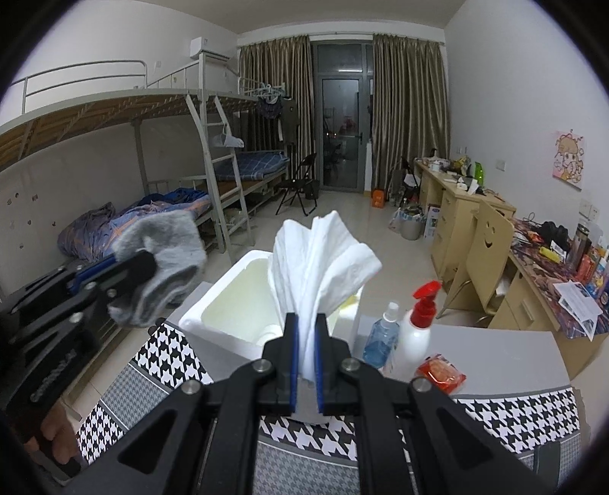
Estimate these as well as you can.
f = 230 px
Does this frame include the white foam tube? No.
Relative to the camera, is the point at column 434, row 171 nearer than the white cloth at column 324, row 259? No.
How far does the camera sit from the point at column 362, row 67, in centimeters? 262.4
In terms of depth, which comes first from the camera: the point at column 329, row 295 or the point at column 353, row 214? point at column 329, row 295
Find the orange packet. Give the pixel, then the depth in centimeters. column 442, row 373, 29.2 cm
